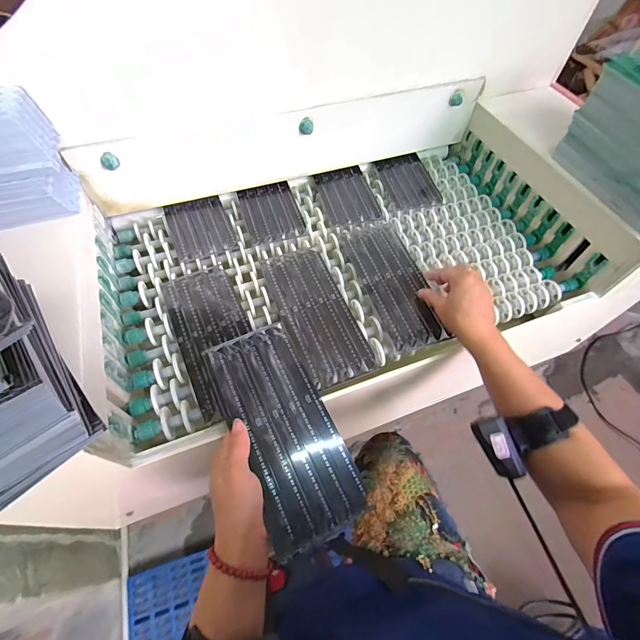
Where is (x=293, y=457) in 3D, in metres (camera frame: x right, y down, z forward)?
(-0.027, 0.143, 0.366)

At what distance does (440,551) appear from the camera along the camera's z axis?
1.717ft

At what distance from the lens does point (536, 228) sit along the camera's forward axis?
0.63 meters

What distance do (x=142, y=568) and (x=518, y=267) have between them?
4.608 ft

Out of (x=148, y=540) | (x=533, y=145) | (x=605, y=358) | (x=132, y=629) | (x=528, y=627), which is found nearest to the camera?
(x=528, y=627)

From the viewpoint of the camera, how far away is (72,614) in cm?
109.6

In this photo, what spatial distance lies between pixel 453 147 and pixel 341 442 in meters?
0.69

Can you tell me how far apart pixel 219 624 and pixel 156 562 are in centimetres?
112.9

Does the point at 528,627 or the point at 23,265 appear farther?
the point at 23,265

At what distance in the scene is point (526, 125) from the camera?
2.115 feet

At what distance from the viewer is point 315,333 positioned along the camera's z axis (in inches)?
19.24

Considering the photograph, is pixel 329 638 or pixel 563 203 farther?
pixel 563 203

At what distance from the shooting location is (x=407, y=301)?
0.52 meters

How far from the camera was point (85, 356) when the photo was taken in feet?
1.21

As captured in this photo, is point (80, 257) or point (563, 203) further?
point (563, 203)

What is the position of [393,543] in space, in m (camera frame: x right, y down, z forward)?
(0.113, 0.343, 0.538)

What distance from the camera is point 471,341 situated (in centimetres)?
43.4

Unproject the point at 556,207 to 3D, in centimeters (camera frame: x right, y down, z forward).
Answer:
(39.3, -18.7, 58.5)

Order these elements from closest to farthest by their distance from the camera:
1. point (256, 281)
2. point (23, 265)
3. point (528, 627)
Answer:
point (528, 627), point (23, 265), point (256, 281)

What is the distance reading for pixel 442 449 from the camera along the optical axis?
1346 mm

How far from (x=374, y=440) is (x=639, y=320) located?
159.7cm

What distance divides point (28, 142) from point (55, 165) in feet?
0.12

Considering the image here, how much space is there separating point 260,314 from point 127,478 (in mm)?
361
